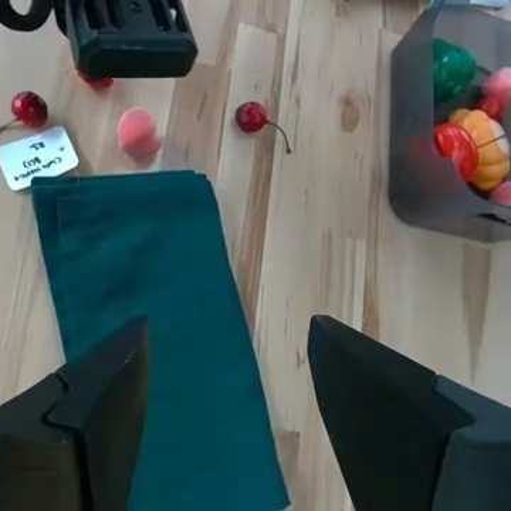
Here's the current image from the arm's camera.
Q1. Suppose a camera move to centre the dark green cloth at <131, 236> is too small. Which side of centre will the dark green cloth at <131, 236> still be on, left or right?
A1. Left

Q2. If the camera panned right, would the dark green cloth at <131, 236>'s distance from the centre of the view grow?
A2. Yes

